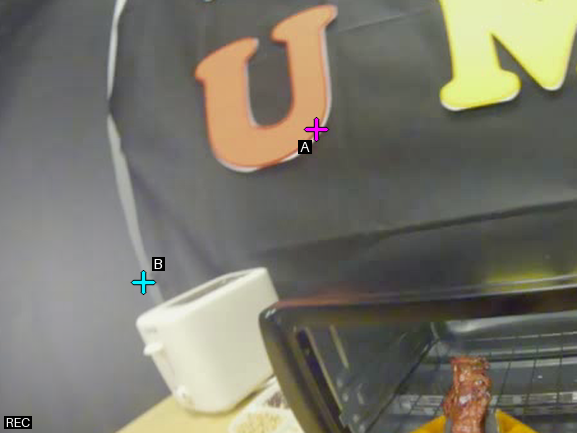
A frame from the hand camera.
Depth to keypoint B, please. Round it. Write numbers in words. eighty centimetres
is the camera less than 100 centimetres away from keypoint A yes
